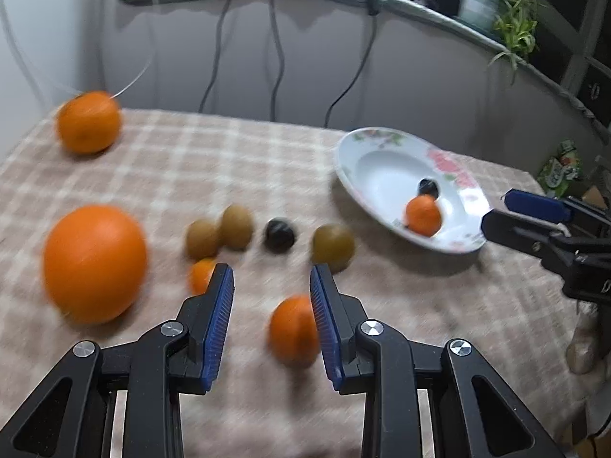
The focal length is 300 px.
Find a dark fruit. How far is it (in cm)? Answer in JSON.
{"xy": [278, 233], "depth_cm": 21.3}
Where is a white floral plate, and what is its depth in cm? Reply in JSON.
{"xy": [381, 165], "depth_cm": 31.2}
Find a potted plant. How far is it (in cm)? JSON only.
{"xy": [481, 7], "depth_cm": 42.7}
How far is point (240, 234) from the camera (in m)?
0.21
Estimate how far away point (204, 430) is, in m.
0.12
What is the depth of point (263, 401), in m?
0.14
